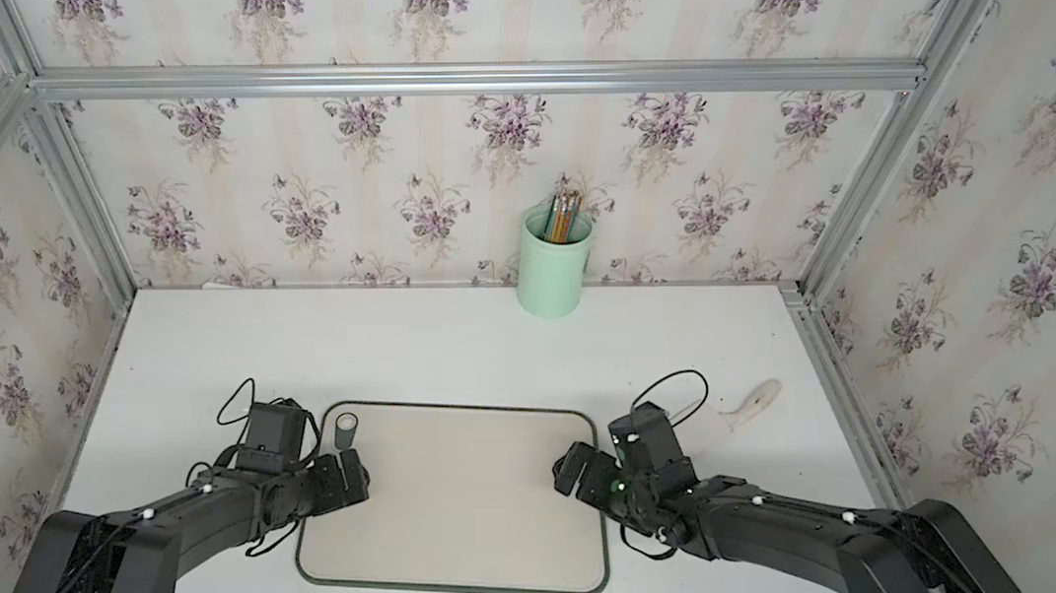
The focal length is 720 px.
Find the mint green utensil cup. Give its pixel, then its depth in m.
(551, 274), 1.140 m
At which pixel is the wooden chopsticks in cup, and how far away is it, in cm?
(564, 208), 110.7 cm
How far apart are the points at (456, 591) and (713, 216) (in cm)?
73.5
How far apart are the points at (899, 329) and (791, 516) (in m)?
0.655
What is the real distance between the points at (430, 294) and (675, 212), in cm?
42.8
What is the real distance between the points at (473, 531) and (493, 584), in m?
0.072
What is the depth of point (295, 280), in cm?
125.2
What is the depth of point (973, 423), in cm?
93.7
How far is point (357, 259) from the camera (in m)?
1.228
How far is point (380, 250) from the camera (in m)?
1.222
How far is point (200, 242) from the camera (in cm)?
120.3
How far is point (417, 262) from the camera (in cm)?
123.6
